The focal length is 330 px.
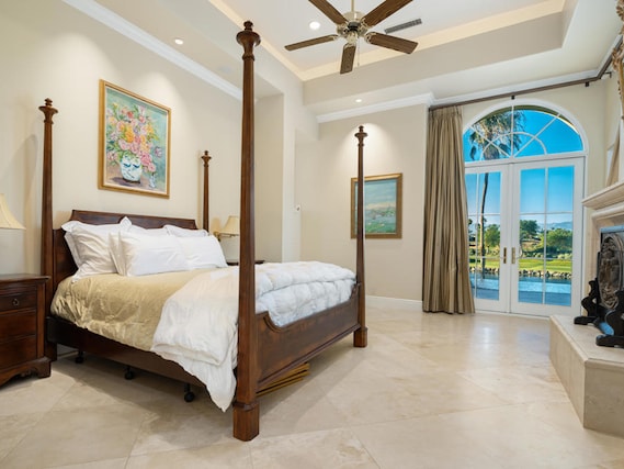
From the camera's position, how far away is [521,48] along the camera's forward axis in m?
3.88

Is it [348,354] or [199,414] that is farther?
[348,354]

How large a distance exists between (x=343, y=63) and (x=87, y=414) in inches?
140

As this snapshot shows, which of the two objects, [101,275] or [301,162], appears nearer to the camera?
[101,275]

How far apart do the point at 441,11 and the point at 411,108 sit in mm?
1333

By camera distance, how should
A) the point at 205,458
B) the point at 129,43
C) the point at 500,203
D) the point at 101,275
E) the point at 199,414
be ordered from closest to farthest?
1. the point at 205,458
2. the point at 199,414
3. the point at 101,275
4. the point at 129,43
5. the point at 500,203

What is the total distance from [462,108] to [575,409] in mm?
4183

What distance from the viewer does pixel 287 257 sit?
4.94 m

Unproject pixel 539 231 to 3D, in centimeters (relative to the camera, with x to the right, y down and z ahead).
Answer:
(307, -5, 461)

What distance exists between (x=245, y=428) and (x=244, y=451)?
0.35 feet

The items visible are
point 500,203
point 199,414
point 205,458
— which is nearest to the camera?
point 205,458

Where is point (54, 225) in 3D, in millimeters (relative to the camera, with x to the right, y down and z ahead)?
(-2277, -79, 2811)

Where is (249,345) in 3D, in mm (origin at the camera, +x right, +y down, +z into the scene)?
(-328, 577, 1704)

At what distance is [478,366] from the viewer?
110 inches

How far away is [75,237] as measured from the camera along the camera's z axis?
9.14 ft

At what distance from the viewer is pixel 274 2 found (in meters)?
3.66

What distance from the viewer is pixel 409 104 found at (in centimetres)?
502

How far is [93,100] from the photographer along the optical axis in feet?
10.1

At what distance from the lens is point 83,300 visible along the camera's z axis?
8.11 ft

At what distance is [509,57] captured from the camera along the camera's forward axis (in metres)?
3.94

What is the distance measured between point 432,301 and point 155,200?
3.99 metres

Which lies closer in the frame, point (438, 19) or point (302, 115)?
point (438, 19)

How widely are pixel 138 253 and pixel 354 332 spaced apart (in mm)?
2113
